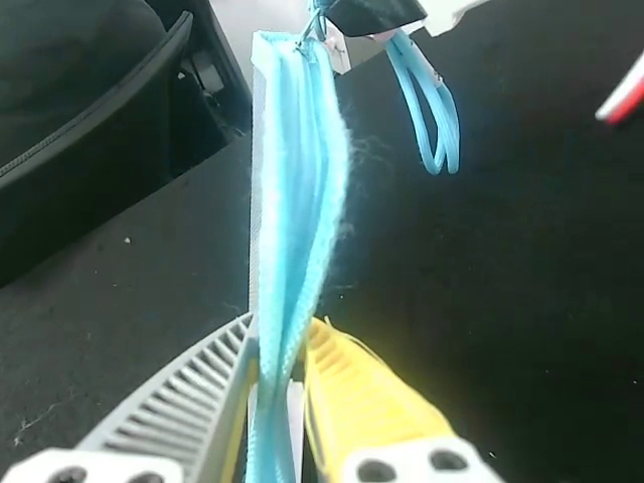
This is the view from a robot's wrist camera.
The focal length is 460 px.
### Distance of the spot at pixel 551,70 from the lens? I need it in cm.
Approximately 40.0 cm.

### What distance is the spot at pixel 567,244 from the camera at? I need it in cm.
Somewhere near 29.1 cm.

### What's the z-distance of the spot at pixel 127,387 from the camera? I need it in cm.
Its depth is about 34.9 cm.

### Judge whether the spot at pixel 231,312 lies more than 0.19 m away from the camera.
yep

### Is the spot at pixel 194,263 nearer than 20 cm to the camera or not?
nope

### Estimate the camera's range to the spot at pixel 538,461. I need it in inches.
8.9 in from the camera.

